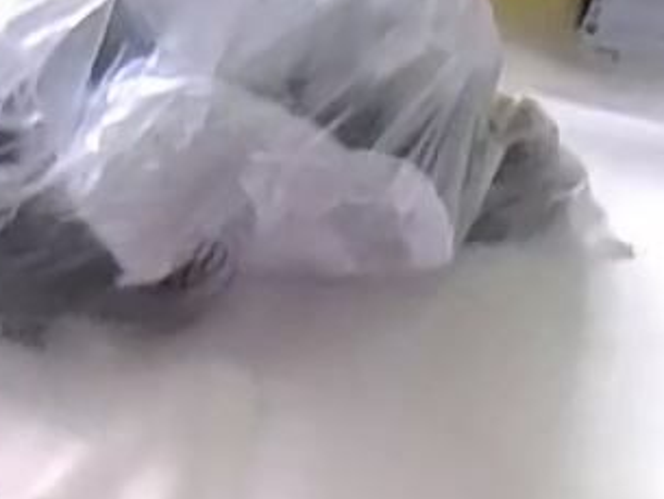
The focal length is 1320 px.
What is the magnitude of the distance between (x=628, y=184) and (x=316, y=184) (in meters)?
0.184

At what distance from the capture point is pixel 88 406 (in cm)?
53.4

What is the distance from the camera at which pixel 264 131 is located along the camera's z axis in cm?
57.0

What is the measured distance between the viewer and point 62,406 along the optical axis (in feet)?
1.754

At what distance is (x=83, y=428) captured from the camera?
0.525 meters

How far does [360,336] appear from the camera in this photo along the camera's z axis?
1.851 ft

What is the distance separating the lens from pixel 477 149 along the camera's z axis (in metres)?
0.634

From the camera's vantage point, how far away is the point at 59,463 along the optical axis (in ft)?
1.668

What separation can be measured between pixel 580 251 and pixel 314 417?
0.581ft

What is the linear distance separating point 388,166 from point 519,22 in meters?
0.283

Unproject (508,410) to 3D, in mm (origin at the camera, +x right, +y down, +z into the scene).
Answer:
(67, 62, 545)

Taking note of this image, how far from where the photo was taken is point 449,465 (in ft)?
1.699

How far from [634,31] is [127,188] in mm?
357

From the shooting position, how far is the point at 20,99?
50.5 cm

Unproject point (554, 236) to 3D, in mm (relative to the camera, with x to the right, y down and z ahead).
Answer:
(101, -7, 648)

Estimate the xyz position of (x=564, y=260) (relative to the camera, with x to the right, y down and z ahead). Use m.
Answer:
(0.104, 0.004, 0.637)
